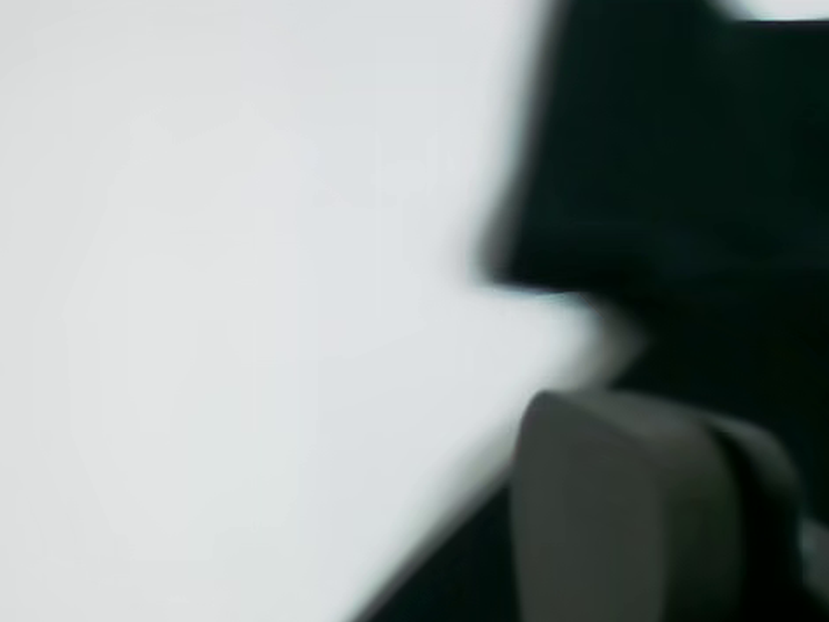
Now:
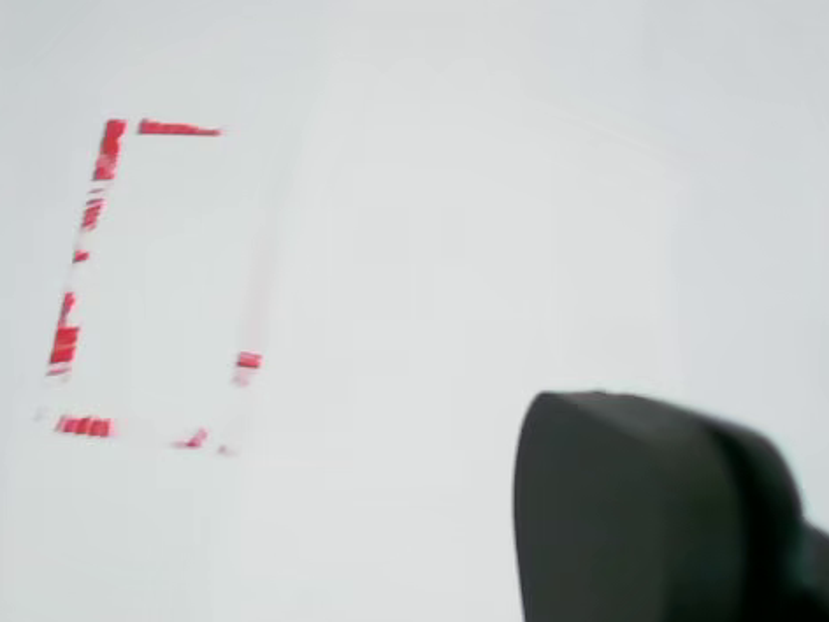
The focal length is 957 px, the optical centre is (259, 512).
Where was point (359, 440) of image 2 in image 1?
out of view
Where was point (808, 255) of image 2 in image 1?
[398, 140]
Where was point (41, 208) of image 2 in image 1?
out of view
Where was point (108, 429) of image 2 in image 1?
out of view
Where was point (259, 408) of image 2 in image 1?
out of view
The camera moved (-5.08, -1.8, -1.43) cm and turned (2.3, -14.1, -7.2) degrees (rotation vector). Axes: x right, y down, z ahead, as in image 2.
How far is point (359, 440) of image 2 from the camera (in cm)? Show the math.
In image 1: out of view, so can't triangulate
Depth by eye ≈ 35.3 cm
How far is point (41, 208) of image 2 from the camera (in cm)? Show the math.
In image 1: out of view, so can't triangulate
Depth by eye ≈ 41.3 cm
